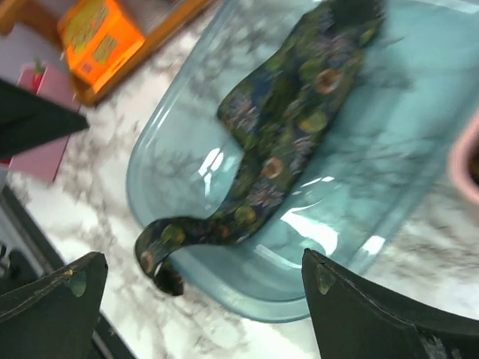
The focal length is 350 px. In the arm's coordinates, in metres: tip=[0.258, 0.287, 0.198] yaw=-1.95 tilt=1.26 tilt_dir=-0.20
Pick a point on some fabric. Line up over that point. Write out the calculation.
Fabric: pixel (279, 112)
Spot straight below the gripper: (317, 295)
Offset right in the image: about -0.005 m
Offset up in the image: about 0.163 m
Image right, in the arm's axes = (cos(yaw), sin(yaw)) = (cos(-1.95), sin(-1.95)) = (-0.370, -0.929)
Image up, in the arm's axes = (-sin(yaw), cos(yaw)) = (0.929, -0.370)
Move = offset right * image right + offset up * image up = -0.005 * (-0.370, -0.929) + 0.163 * (0.929, -0.370) = (0.153, -0.056) m
New position = tip + move = (0.258, 0.287) + (0.153, -0.056) = (0.411, 0.231) m
Length of the move = sqrt(0.153^2 + (-0.056)^2) = 0.163 m
Already lined up (within 0.02 m)? 0.163 >= 0.02, so no
